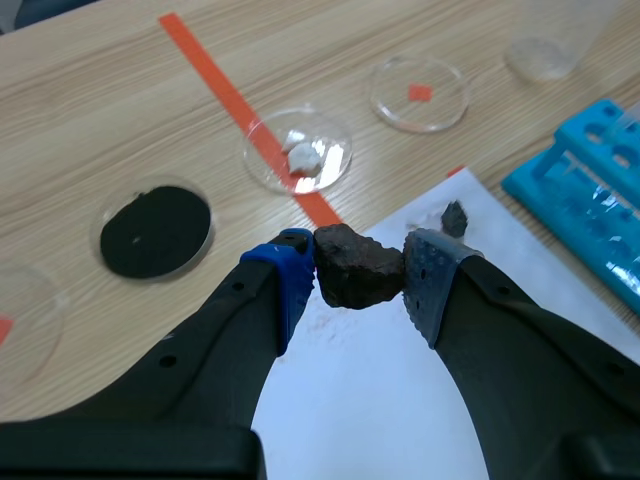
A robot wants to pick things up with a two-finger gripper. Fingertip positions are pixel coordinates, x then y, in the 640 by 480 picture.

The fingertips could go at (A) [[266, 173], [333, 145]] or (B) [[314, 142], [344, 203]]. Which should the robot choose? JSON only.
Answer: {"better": "A", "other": "slips"}

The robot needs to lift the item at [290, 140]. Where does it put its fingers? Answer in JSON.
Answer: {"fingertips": [[272, 162], [328, 148]]}

